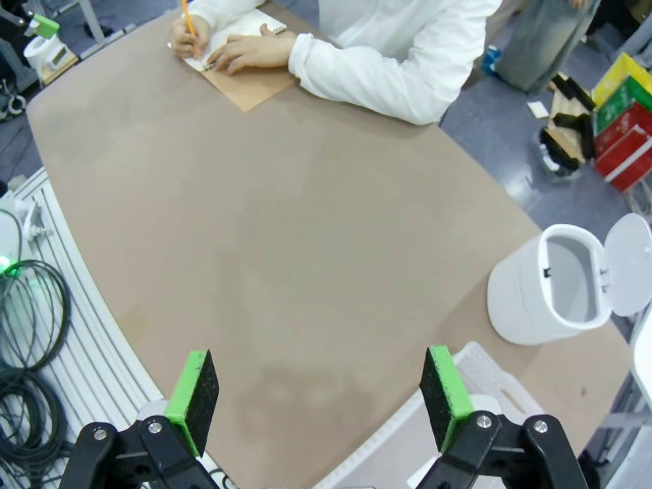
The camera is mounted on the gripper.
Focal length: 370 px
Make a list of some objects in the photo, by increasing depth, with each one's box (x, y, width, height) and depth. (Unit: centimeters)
- white plastic basket: [315, 342, 228, 147]; 42.1 cm
- white trash bin: [487, 214, 165, 131]; 46.8 cm
- white paper: [184, 9, 101, 62]; 66.0 cm
- red box: [594, 103, 58, 89]; 154.7 cm
- white paper: [528, 102, 21, 16]; 186.8 cm

